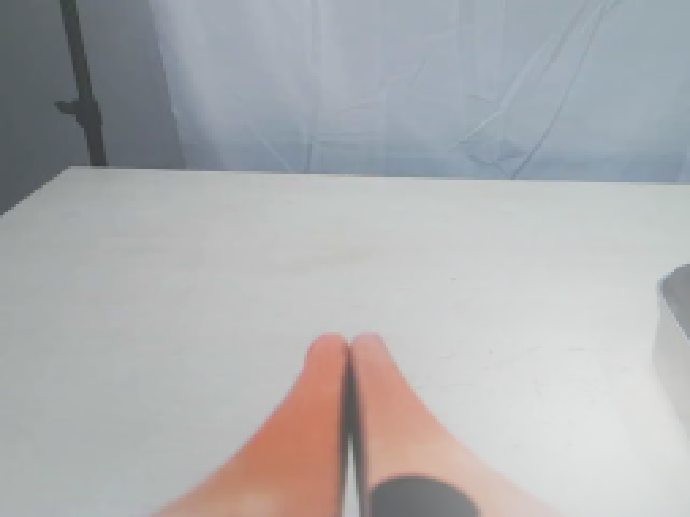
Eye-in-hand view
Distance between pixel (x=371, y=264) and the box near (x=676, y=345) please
Somewhere around 260 millimeters.
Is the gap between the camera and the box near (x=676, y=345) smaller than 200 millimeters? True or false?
false
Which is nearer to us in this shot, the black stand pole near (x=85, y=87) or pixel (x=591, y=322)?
Pixel (x=591, y=322) is closest.
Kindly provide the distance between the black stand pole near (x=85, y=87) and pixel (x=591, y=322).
It's about 664 millimeters.
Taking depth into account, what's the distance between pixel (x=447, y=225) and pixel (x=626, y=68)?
The distance is about 316 millimeters.
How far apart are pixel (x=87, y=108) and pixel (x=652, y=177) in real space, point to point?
Best guess: 774 millimeters.
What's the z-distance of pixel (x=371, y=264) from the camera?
518 millimeters.
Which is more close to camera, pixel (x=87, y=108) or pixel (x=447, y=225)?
Pixel (x=447, y=225), it seems.
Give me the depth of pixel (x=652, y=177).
About 731 millimeters from the camera.
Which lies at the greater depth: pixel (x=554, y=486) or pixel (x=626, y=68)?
Pixel (x=626, y=68) is deeper.
